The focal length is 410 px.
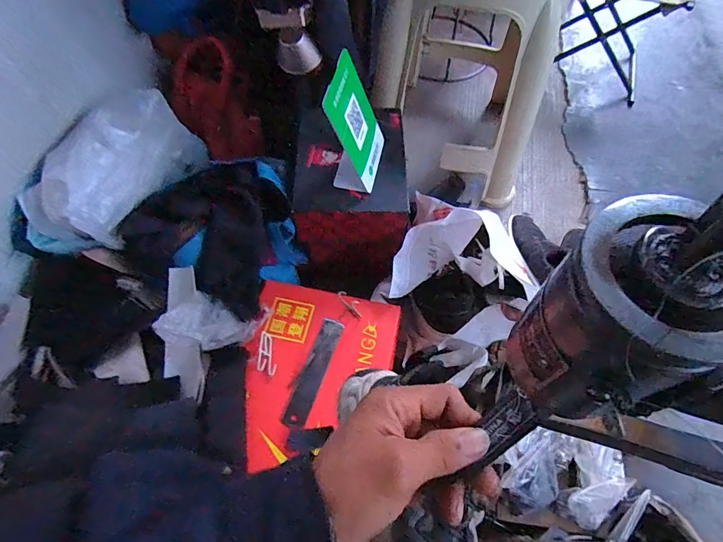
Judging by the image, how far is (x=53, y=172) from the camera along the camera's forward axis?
630 mm

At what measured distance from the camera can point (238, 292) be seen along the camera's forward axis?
2.039 feet

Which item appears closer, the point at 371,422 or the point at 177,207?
the point at 371,422

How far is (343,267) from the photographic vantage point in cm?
65.0

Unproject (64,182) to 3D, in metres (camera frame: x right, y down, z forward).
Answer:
(-0.424, -0.126, 0.617)

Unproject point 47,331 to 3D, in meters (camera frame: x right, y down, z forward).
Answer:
(-0.452, 0.088, 0.624)

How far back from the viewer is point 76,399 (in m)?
0.588

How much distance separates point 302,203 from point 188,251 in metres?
0.179

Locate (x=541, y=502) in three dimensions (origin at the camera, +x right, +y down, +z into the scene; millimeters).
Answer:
(245, 314, 548)

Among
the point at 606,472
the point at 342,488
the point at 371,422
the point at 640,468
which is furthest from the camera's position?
the point at 640,468

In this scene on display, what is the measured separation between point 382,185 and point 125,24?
1.872 feet

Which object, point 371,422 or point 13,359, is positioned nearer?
point 371,422

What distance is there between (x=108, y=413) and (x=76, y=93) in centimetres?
51.7

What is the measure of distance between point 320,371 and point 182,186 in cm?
35.2

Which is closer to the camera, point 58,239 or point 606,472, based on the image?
point 606,472

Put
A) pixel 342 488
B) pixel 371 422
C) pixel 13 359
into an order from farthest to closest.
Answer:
pixel 13 359
pixel 371 422
pixel 342 488

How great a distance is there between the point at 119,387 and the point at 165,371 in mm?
70

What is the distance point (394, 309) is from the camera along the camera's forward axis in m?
0.655

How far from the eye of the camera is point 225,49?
736 mm

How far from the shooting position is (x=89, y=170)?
0.615 m

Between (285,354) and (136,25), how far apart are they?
66.3 cm

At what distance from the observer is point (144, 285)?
62.9 cm

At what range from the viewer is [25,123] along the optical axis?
657 millimetres
